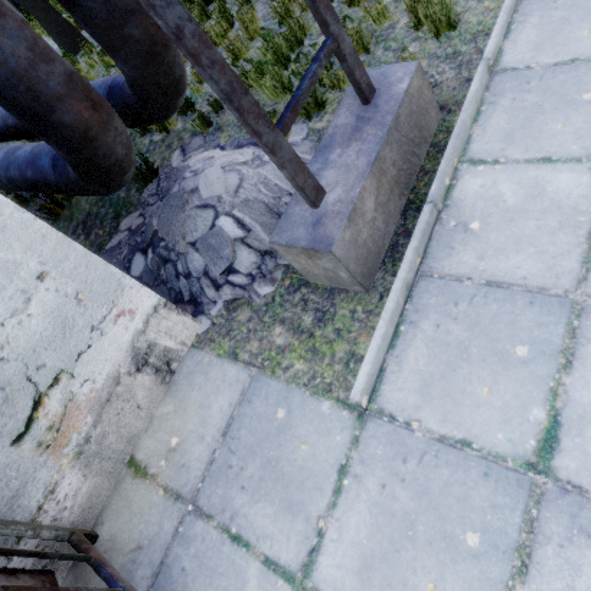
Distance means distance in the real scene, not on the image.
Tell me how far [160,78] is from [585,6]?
3696 mm

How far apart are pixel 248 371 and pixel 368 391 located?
1063 mm

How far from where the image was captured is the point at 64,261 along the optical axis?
317 cm

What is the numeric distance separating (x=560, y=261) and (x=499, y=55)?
85.5 inches

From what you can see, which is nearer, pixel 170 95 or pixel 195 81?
pixel 170 95

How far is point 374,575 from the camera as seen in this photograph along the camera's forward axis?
2.53m

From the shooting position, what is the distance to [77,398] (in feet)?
11.3

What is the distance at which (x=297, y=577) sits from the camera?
274 cm

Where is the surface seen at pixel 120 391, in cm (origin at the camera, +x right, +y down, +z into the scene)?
(-133, 71, 369)

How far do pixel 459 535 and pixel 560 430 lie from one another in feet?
2.39

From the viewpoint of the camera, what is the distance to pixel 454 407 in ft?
8.79

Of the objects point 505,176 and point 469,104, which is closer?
point 505,176

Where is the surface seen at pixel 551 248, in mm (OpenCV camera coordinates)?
(1588, -300, 2777)

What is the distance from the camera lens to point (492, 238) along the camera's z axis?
9.91ft

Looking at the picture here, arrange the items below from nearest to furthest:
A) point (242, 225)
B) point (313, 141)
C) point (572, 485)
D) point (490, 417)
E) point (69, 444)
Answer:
point (572, 485), point (490, 417), point (69, 444), point (242, 225), point (313, 141)

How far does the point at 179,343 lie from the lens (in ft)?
13.2

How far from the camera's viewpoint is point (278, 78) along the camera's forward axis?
510 centimetres

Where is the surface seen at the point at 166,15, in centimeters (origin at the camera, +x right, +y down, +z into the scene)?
(-61, -132, 207)

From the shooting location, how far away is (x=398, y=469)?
8.85 ft

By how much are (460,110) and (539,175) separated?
40.8 inches

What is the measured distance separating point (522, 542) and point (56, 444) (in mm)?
2950

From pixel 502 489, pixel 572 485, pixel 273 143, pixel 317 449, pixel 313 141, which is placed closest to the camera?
pixel 572 485

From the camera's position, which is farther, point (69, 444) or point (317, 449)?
point (69, 444)
